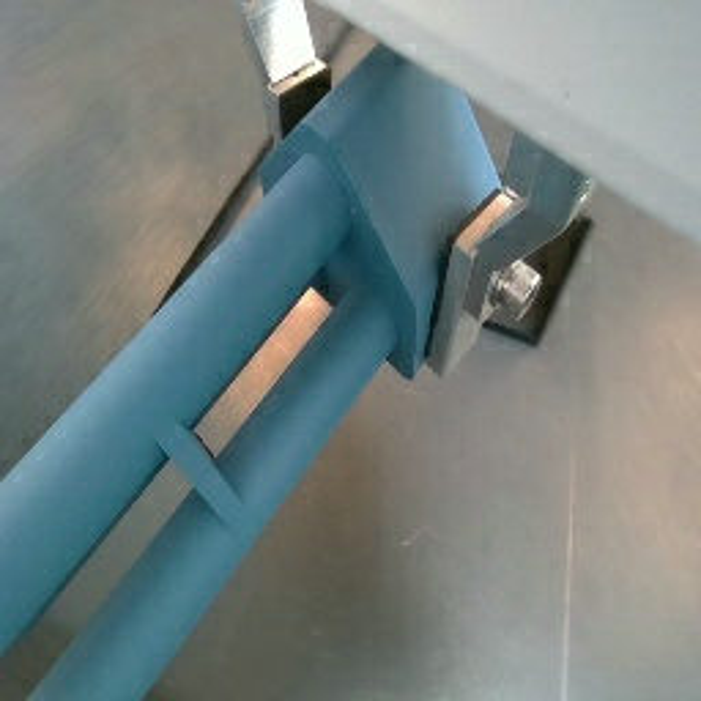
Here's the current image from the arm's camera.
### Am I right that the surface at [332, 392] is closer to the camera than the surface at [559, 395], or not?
yes

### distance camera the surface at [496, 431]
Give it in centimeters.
23.9 cm, roughly.

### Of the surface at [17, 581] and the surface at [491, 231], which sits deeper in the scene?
The surface at [491, 231] is farther.

